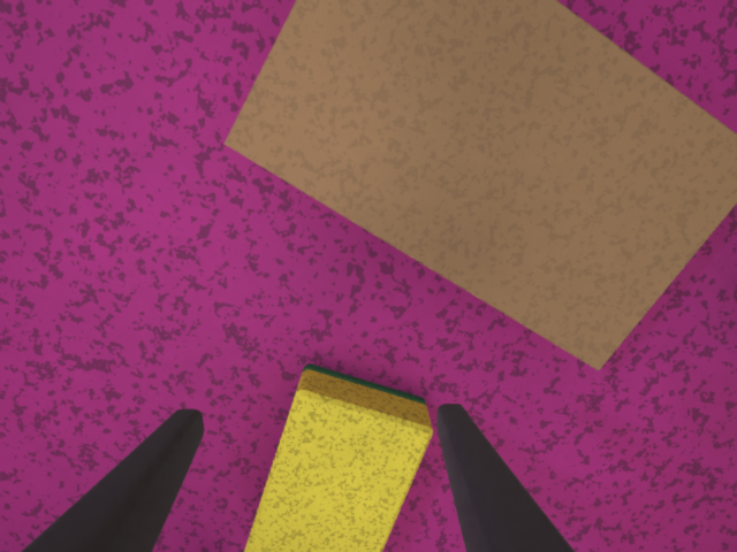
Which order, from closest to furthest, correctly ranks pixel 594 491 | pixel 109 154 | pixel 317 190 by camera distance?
pixel 317 190
pixel 109 154
pixel 594 491

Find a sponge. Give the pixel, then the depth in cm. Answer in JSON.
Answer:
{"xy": [341, 466], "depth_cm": 21.5}

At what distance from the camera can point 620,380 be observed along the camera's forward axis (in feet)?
0.777

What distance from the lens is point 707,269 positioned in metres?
0.221

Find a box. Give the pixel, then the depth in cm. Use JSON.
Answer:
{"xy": [496, 153], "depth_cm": 17.4}

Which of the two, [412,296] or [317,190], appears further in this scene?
[412,296]

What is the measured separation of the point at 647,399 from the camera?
240 mm

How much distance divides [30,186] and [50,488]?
17.7 centimetres

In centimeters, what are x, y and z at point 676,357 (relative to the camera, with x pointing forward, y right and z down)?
(23.3, 16.8, 4.4)

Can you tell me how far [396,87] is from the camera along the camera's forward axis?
167 millimetres

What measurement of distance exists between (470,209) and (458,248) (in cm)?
1.7

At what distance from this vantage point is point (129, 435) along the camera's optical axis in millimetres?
245

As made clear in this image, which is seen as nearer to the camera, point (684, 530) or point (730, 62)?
point (730, 62)

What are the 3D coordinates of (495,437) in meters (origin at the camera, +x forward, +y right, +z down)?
(0.246, 0.073, 0.093)

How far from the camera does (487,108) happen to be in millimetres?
169

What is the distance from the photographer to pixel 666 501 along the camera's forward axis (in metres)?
0.258

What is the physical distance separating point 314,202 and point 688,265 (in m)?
0.193

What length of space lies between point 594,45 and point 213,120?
0.539ft

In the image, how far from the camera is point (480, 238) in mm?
182
